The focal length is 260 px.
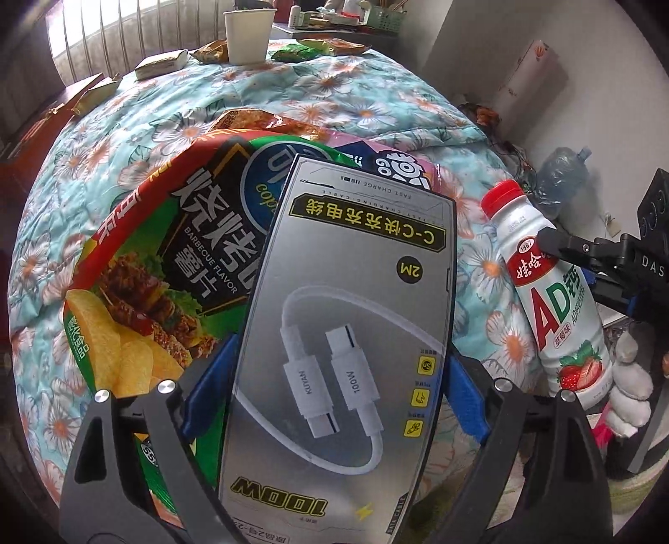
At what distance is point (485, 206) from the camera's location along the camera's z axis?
17.1 centimetres

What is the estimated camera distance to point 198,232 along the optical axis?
0.374ft

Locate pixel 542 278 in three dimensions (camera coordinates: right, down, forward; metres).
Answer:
(0.144, 0.009, 0.137)

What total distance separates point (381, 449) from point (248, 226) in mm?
116

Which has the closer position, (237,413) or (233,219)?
(237,413)

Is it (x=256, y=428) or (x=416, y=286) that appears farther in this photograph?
(x=416, y=286)

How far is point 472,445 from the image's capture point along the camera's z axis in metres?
0.12

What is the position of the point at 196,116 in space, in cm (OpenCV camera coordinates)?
(-13.1, -14.1, 18.5)

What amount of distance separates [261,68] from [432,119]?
0.732 ft

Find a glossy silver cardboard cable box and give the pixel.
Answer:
(343,335)

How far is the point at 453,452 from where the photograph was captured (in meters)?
0.11

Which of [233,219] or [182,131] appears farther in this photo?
[182,131]

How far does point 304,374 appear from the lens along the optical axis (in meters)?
0.08

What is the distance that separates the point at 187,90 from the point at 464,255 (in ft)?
1.07

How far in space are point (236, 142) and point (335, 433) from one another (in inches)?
5.43

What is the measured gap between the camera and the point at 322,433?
0.08m

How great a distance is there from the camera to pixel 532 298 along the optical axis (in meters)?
0.15

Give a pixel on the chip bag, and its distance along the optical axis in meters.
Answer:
(167, 268), 0.111 meters

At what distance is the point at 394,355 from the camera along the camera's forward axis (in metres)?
0.09
